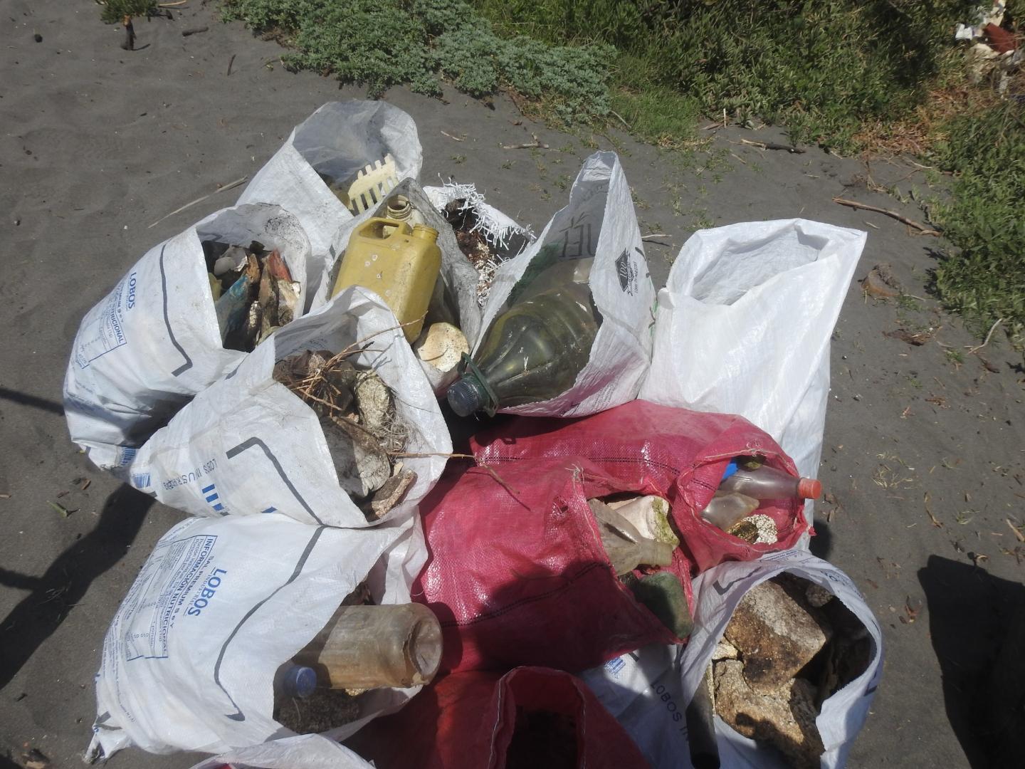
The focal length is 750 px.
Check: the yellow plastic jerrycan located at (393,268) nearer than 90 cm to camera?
No
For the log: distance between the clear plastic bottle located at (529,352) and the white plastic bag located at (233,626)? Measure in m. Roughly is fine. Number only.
0.62
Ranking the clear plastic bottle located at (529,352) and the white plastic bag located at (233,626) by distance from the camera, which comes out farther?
clear plastic bottle
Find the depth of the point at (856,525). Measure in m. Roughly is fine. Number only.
1.72
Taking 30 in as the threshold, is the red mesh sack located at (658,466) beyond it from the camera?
Yes
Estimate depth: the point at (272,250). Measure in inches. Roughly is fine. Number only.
56
